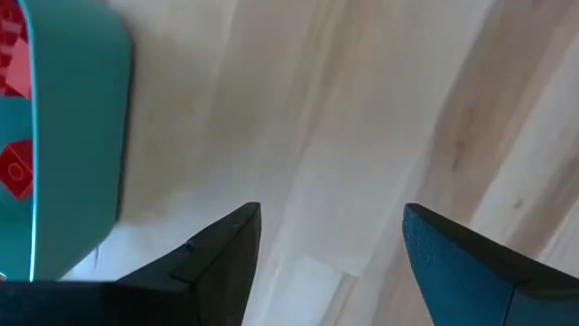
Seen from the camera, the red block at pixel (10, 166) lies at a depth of 232 mm.
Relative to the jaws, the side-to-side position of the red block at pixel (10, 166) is 226 mm left.
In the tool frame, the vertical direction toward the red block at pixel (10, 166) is down.
